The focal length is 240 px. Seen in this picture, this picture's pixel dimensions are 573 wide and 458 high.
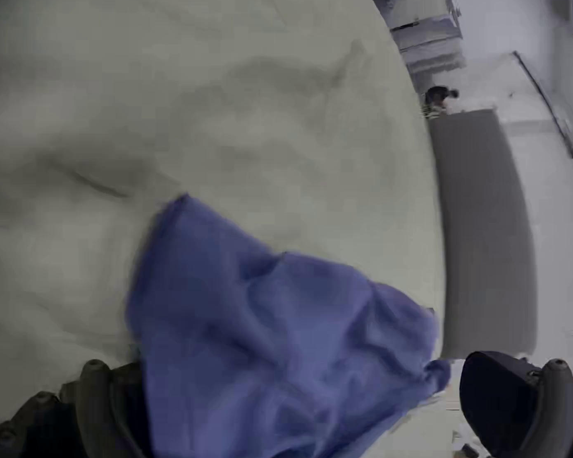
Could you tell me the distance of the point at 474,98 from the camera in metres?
5.305

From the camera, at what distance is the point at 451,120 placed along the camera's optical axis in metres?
1.156

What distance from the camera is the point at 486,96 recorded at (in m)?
5.009

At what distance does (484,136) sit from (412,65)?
5.764 m

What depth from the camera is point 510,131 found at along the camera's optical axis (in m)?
4.693

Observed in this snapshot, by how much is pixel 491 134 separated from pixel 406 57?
6175mm

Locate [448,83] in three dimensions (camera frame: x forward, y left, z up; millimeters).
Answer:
(5277, -4855, 4756)

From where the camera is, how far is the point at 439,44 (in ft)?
13.535

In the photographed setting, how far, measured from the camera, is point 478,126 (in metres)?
1.009

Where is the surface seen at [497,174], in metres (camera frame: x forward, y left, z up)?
(0.875, -1.093, 0.311)

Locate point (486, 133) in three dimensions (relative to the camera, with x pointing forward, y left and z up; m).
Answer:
(0.961, -1.137, 0.591)

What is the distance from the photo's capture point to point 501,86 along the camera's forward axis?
14.592 feet

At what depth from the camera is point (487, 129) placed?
0.960 m

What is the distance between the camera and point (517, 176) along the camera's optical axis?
781 millimetres
